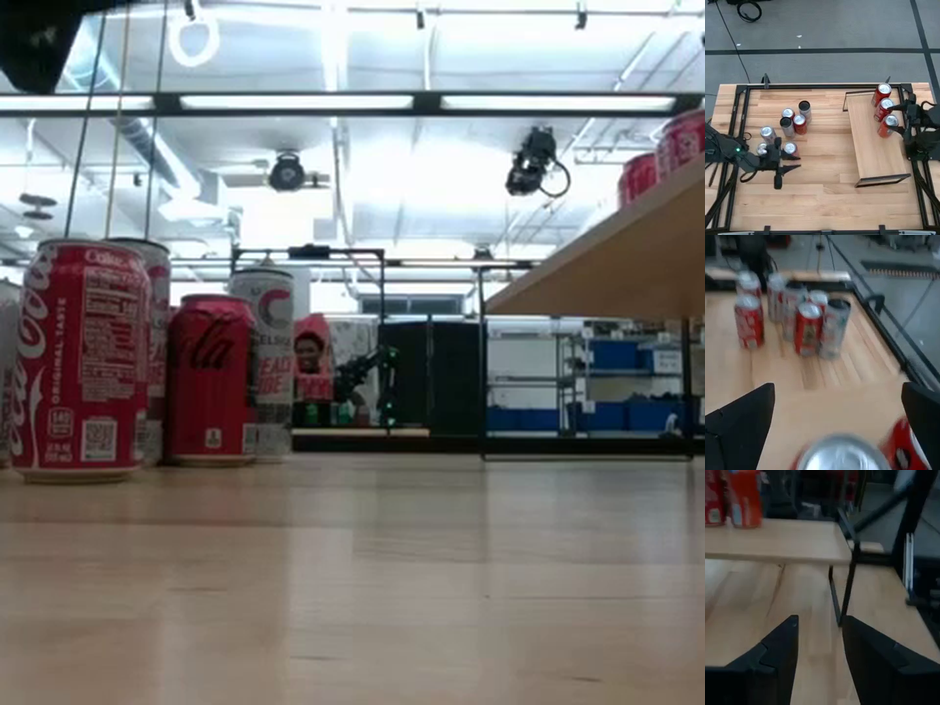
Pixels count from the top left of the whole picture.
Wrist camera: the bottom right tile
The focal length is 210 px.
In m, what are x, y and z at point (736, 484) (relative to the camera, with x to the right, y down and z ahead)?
(-0.159, -0.189, 0.374)

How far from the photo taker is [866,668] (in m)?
0.078

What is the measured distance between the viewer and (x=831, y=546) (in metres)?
0.394

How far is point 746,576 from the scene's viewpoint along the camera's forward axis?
1.766 ft

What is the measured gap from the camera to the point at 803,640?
384 millimetres

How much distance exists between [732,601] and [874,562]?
44.2 cm

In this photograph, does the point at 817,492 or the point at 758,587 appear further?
the point at 817,492

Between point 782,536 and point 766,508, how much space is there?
20.1 cm

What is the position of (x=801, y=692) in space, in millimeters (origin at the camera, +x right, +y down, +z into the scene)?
(-30, 152, 303)

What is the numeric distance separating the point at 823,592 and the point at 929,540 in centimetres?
326.0

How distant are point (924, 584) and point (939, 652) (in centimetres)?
33.8

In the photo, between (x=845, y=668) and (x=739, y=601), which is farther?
(x=739, y=601)

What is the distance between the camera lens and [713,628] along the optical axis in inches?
14.91

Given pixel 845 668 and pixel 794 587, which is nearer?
pixel 845 668

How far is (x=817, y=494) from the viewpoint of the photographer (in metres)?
3.112

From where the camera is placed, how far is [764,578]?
1.789 ft

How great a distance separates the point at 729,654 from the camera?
33.8 centimetres
